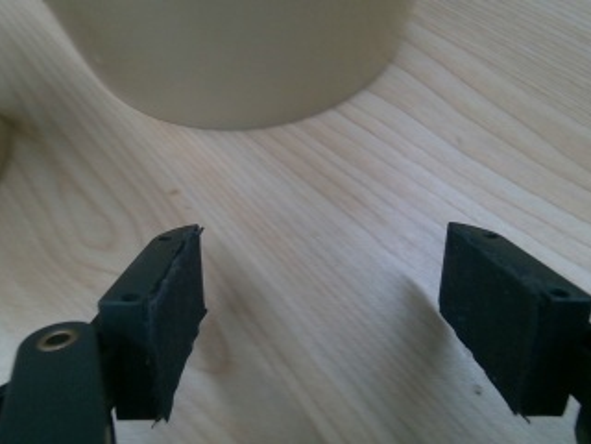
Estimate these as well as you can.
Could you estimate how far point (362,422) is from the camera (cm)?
9.8 centimeters

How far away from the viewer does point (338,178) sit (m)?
0.129 meters

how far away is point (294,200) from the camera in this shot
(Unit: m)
0.125 meters

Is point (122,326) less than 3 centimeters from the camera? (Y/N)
N

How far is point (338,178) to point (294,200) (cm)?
1.6 centimeters

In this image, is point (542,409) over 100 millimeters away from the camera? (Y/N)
N

